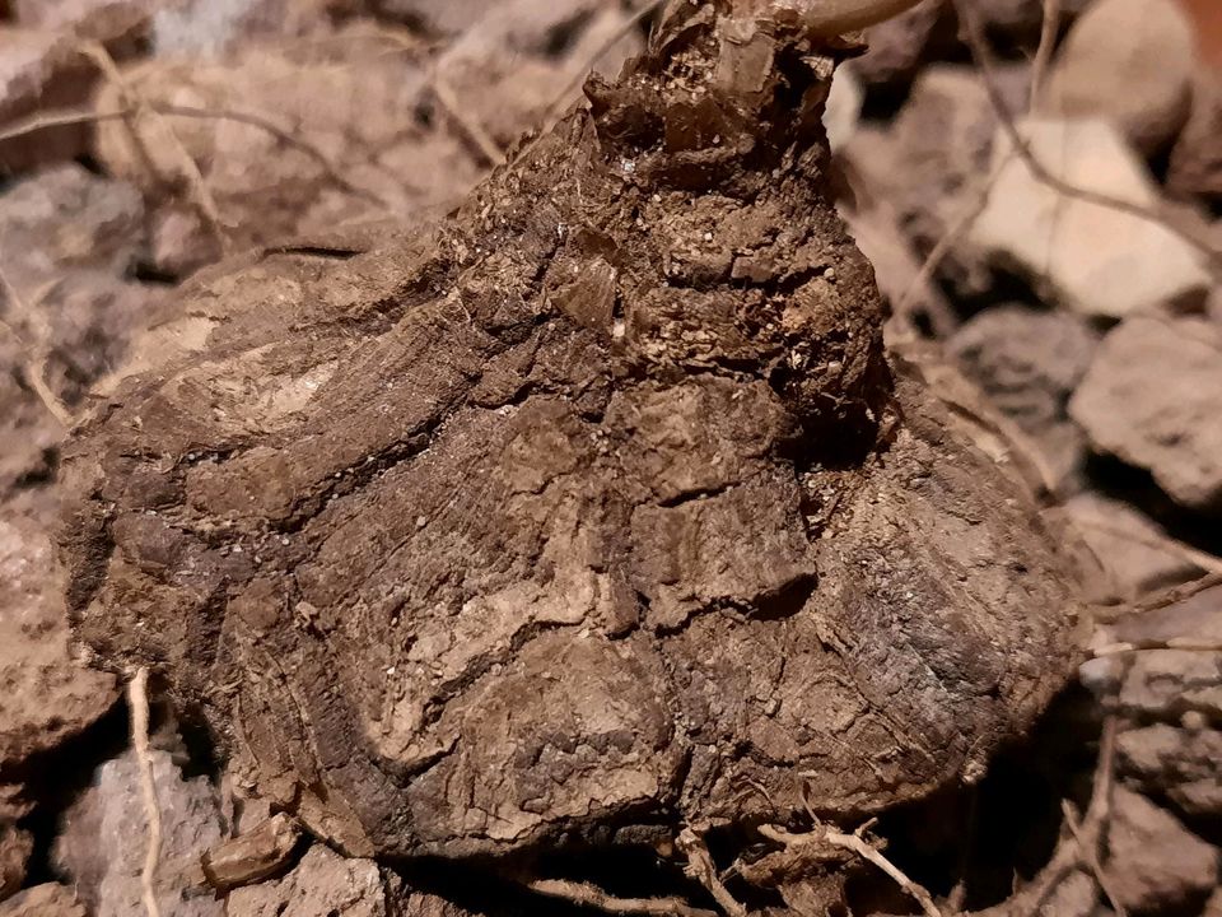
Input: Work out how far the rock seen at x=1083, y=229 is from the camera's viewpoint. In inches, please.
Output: 3.5
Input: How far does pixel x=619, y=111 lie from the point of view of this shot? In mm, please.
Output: 64
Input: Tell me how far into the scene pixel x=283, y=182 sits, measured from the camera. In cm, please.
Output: 8.8
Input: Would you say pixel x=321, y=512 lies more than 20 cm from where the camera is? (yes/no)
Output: no
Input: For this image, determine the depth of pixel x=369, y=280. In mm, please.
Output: 69
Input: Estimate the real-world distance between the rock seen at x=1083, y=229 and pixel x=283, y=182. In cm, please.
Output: 4.7
